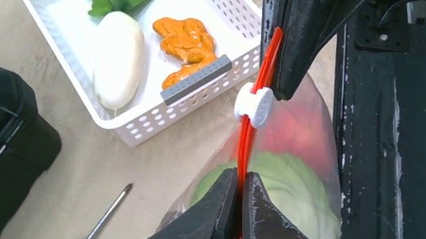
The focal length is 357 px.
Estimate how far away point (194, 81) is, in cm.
35.6
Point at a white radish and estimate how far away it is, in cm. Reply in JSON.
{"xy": [116, 69], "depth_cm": 40.2}
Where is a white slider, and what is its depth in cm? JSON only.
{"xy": [254, 103], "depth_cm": 13.0}
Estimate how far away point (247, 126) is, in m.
0.136
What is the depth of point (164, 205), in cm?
38.6
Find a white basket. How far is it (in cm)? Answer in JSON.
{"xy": [153, 122], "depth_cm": 39.1}
